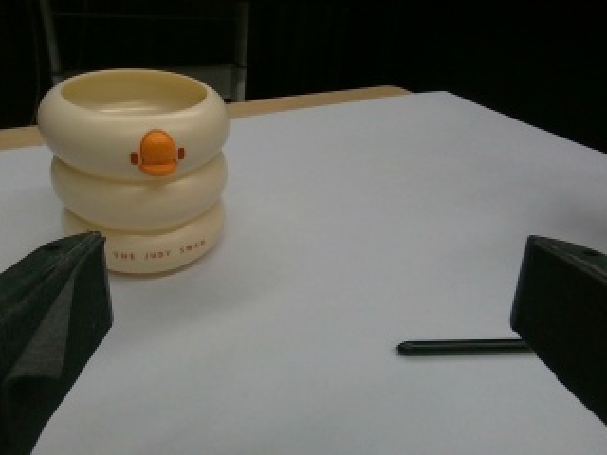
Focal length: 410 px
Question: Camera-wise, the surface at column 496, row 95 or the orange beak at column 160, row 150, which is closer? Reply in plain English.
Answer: The orange beak at column 160, row 150 is closest.

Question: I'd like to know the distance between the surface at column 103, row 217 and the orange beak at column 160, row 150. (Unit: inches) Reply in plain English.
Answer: ~2.1 in

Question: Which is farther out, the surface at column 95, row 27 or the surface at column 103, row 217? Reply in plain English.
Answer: The surface at column 95, row 27 sits farther back.

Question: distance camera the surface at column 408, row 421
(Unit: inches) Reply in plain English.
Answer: That's 7.6 in.

